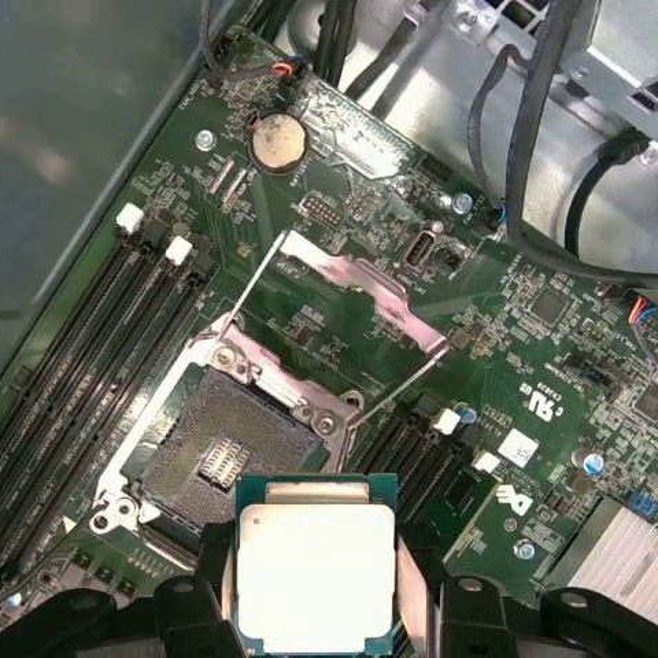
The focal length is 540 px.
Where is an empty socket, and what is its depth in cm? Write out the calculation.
Location: (211, 459)
Edges: (189, 523), (267, 402)
Size in the image = √((267 - 189)² + (523 - 402)²) = 144 px
Real size ≈ 5.7 cm
Distance = focal length × real size / size in the image = 540 × 5.7 / 144 = 21.4 cm
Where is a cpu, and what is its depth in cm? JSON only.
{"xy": [314, 577], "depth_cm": 14.2}
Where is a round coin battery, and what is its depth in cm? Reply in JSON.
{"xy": [276, 141], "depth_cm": 20.2}
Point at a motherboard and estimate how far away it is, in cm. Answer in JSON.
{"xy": [561, 344], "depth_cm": 21.6}
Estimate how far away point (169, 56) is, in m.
0.181
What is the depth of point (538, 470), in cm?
21.9
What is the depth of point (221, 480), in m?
0.215
